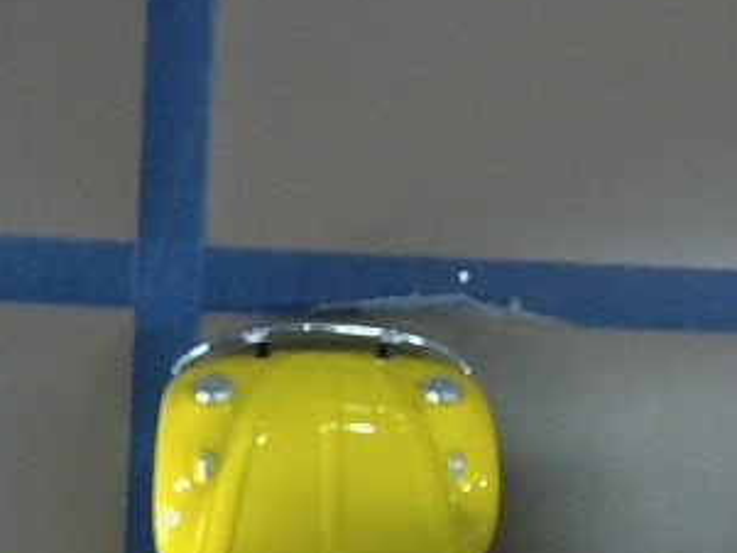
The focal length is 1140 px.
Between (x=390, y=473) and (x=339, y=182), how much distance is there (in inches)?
1.97

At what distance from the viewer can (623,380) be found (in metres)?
0.180

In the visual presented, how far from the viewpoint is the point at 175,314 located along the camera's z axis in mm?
171

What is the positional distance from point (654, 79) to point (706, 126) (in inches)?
0.43

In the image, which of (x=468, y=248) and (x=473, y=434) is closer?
(x=473, y=434)

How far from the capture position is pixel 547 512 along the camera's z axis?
17.8cm

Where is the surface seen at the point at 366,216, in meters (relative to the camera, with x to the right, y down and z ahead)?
(0.000, -0.009, 0.175)

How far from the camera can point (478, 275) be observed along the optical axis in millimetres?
177

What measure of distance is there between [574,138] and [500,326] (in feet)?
0.101

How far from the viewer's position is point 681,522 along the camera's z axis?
0.181 metres

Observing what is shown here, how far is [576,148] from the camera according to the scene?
0.179m

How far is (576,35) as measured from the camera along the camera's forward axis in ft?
0.586

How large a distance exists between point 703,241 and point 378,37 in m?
0.059

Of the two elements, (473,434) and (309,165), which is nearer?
(473,434)

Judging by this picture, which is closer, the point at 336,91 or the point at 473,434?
the point at 473,434

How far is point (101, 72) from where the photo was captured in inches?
6.70

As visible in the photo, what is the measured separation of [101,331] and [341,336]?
0.119 ft

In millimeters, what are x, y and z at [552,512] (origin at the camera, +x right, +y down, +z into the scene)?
(29, 37, 178)

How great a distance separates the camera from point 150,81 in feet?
0.561

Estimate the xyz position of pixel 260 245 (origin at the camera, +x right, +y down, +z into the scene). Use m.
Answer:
(-0.016, -0.005, 0.173)

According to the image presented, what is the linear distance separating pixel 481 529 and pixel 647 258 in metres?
0.054
